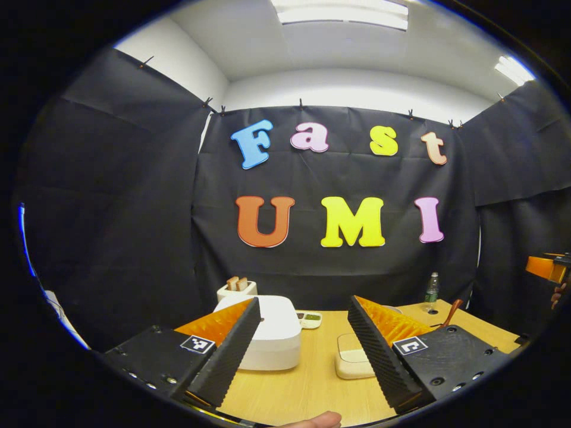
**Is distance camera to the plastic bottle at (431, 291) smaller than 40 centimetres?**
no

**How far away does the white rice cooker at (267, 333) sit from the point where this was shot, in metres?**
0.339 metres

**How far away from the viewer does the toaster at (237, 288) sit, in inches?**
26.6 inches

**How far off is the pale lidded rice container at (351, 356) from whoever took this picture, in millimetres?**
382 millimetres

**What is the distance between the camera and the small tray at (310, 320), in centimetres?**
67.9 centimetres

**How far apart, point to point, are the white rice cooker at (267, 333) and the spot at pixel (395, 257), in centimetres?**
81.3 centimetres

